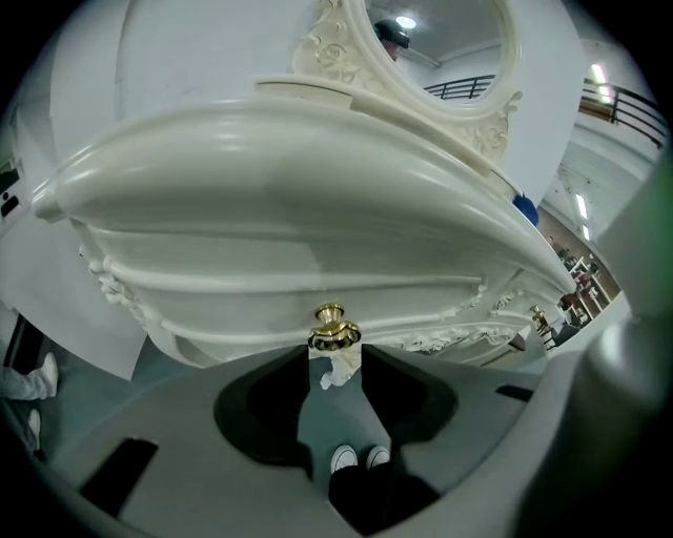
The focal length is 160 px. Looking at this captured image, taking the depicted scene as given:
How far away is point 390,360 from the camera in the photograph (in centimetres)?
7.1
